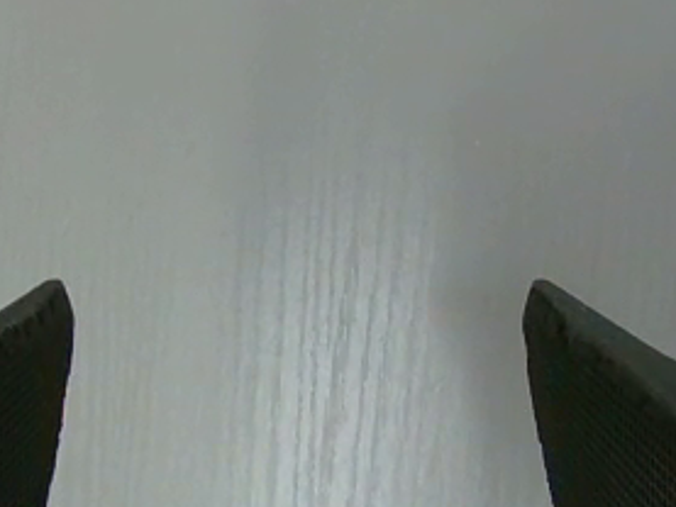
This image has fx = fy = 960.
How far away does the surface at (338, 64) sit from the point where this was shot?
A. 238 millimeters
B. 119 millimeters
A
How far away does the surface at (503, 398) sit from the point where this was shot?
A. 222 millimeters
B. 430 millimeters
A
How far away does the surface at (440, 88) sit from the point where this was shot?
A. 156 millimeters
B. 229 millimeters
B
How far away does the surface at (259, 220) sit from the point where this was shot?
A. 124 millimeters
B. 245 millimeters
B
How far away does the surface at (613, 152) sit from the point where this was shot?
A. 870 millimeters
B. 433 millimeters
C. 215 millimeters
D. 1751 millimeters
C
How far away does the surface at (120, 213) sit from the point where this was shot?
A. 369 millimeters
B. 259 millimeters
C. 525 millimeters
B
